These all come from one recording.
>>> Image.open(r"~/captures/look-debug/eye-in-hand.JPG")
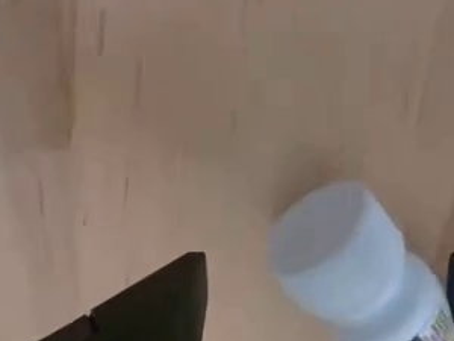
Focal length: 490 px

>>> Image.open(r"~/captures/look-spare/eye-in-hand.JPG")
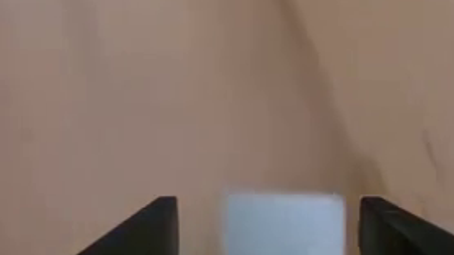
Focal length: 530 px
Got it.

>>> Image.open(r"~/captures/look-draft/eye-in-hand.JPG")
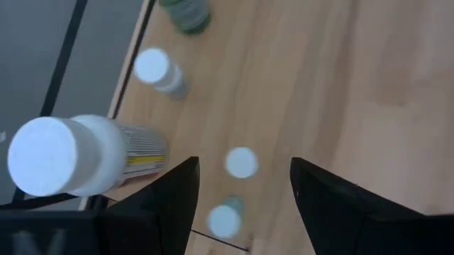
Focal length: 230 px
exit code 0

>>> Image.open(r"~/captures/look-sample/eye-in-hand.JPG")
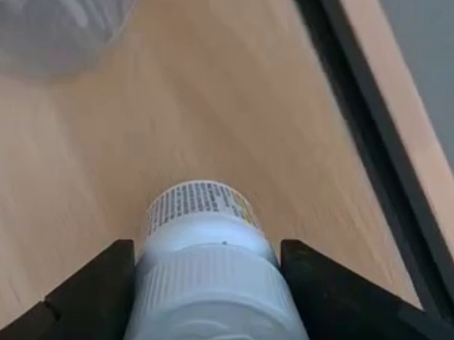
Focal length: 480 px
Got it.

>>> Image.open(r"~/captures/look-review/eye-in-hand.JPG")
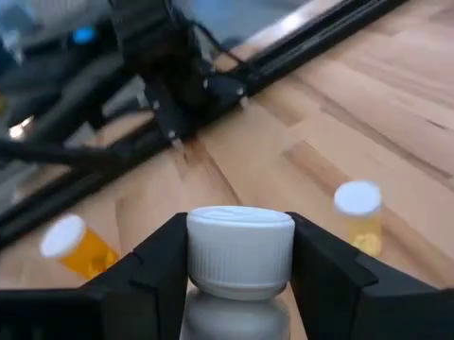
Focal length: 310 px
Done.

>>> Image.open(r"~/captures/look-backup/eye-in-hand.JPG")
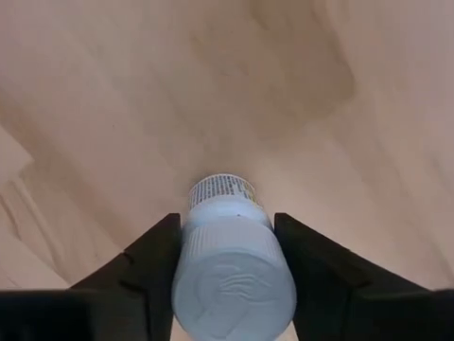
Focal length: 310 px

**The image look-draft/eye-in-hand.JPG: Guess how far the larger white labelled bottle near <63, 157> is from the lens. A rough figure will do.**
0.14 meters

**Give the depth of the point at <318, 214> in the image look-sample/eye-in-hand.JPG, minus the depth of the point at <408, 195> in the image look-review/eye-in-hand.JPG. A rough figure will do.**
-0.09 meters

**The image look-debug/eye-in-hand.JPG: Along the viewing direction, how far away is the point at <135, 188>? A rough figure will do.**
0.14 meters

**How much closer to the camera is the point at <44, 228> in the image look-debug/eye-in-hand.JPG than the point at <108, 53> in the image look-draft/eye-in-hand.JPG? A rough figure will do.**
0.88 meters

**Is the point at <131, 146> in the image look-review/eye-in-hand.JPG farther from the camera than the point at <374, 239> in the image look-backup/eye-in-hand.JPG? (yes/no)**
yes

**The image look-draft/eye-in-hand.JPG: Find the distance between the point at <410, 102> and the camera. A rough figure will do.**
0.27 meters

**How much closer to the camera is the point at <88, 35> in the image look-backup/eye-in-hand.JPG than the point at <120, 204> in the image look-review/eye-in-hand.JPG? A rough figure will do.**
0.26 meters

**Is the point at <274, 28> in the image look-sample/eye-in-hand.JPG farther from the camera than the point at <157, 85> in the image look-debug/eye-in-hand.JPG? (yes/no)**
yes

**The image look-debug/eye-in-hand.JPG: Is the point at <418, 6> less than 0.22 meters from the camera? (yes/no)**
yes

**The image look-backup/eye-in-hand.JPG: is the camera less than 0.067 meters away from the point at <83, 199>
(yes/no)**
no

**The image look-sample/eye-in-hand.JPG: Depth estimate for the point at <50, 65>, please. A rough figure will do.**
0.13 meters

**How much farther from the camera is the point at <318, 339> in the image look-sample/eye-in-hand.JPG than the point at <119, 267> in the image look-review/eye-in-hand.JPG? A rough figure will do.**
0.02 meters

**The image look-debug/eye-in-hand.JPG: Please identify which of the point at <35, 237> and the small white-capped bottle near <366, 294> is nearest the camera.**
the small white-capped bottle near <366, 294>

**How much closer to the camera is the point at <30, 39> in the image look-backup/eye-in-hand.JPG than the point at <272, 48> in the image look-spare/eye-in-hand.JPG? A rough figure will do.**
0.05 meters

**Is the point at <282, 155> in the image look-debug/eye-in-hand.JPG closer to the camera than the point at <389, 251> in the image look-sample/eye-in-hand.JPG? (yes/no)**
yes

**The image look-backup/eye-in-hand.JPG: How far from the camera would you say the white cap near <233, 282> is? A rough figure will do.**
0.08 meters

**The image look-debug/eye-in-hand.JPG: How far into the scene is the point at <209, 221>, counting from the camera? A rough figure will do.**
0.15 meters

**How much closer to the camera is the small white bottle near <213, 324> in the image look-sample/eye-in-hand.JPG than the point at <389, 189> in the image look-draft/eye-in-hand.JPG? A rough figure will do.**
0.19 meters

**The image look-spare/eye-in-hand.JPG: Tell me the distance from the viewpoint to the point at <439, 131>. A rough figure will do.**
0.16 meters

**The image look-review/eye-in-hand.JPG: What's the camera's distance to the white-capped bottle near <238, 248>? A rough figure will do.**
0.08 meters

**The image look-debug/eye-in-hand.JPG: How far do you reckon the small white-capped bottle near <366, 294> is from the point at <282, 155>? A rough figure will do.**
0.04 meters

